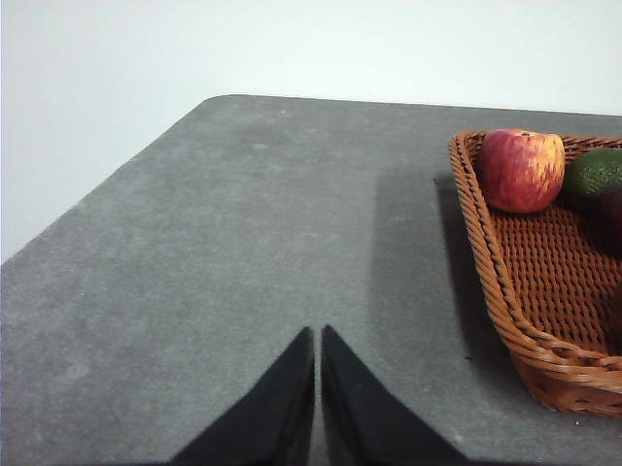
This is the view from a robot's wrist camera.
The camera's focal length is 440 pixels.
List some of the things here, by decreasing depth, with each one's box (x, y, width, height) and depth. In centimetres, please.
- green avocado: [560, 148, 62, 68]; 36.9 cm
- red apple: [475, 128, 90, 86]; 35.6 cm
- brown wicker basket: [449, 130, 173, 287]; 31.0 cm

